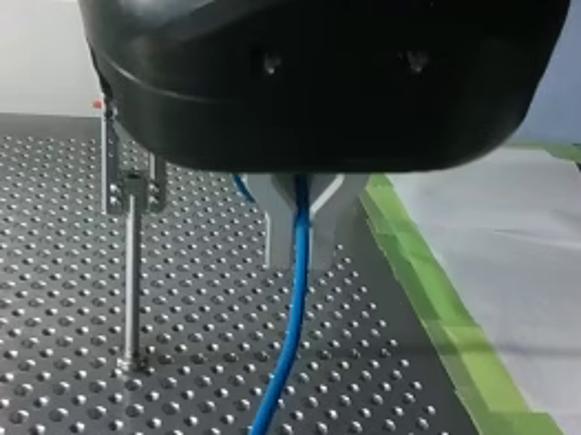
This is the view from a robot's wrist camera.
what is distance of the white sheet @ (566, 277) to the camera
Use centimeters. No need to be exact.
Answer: 58 centimeters.
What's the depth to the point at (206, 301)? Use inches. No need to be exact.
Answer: 18 inches.
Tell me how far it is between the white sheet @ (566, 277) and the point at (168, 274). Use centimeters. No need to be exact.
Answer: 33 centimeters.
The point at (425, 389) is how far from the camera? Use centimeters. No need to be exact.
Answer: 41 centimeters.
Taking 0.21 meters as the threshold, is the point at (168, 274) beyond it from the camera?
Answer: Yep.
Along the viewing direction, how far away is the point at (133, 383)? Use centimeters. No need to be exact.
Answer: 38 centimeters.
